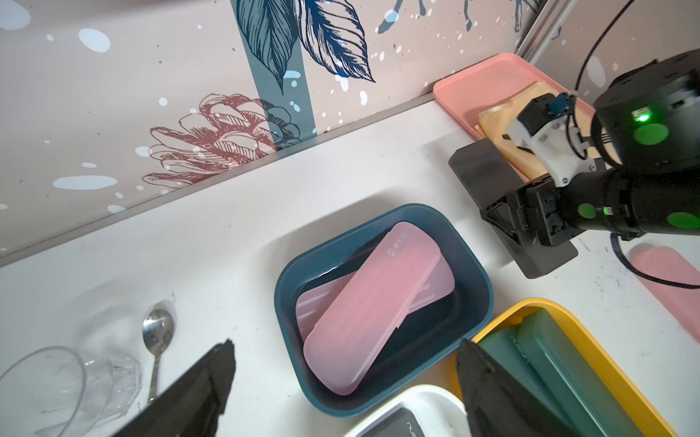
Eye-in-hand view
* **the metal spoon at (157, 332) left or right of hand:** Left.
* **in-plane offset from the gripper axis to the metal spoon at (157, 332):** Left 23.2 cm / down 17.1 cm.
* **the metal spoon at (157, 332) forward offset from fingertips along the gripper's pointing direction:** 14.5 cm.
